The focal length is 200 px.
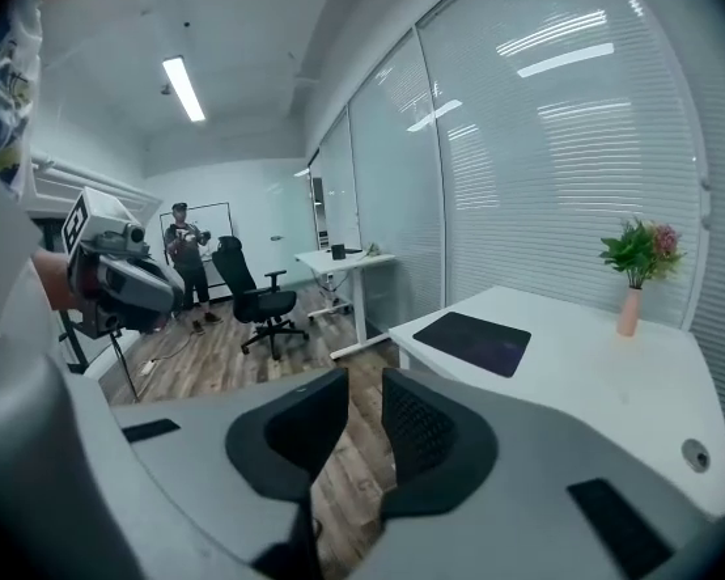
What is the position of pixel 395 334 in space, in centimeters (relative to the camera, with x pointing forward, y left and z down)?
(57.3, -9.7, 13.1)

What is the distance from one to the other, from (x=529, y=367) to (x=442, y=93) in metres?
1.340

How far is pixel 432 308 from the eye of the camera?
4.348 ft

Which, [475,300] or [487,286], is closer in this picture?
[475,300]

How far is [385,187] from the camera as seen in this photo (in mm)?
1492

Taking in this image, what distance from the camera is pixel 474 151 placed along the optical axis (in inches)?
29.75

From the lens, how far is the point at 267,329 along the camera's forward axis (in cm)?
204.9

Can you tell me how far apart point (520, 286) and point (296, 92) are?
180.73 inches

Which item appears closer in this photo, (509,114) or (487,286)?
(509,114)

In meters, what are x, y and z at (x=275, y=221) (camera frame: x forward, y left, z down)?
(3.650, 1.757, -1.335)

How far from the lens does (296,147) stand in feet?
11.551

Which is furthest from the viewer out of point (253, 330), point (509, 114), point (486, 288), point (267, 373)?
point (253, 330)

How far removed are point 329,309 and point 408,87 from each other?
2.528m

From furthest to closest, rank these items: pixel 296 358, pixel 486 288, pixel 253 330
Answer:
pixel 253 330, pixel 296 358, pixel 486 288

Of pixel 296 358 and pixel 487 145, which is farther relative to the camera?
pixel 296 358

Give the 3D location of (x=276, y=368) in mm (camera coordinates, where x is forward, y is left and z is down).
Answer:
(1684, 771, 718)

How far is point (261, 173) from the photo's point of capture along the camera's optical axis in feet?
11.002

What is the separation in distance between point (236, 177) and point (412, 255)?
12.791 ft

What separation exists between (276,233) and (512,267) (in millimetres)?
3926

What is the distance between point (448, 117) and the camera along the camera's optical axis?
0.796m

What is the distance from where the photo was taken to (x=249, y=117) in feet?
9.507

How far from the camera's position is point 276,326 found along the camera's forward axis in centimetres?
211.4

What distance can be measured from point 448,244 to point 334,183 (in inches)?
82.55
